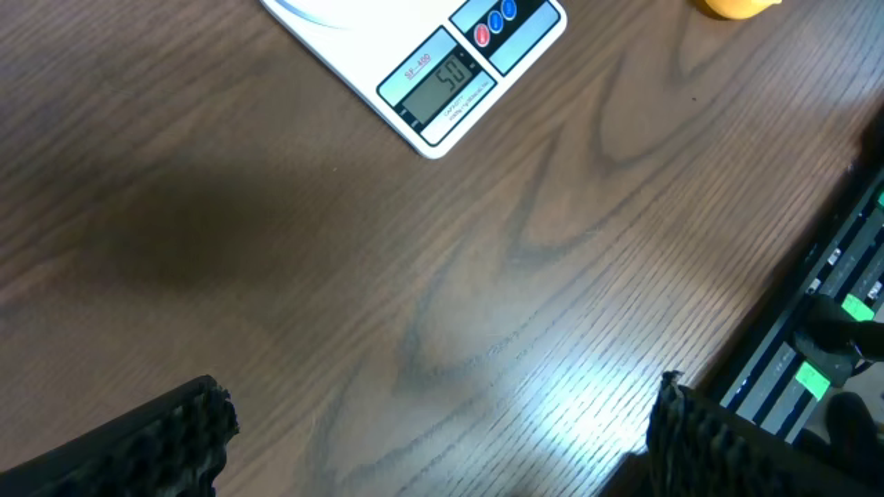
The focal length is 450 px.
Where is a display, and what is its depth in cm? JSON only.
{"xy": [444, 83], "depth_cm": 30.6}
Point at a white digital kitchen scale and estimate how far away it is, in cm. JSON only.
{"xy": [431, 55], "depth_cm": 30.5}
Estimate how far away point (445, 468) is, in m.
0.296
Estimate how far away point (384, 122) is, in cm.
31.5
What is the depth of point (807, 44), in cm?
36.9
